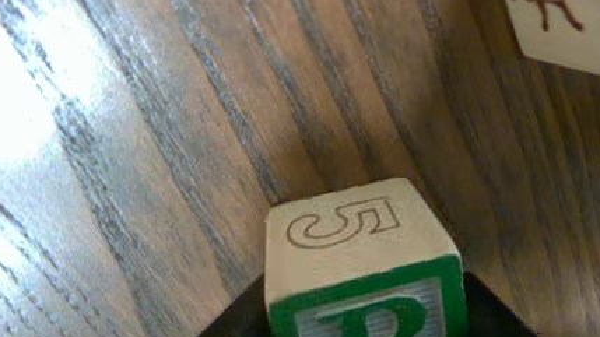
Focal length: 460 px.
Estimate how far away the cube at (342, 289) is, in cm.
7.2
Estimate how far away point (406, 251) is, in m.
0.074
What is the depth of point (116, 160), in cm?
8.4
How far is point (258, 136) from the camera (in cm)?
8.8
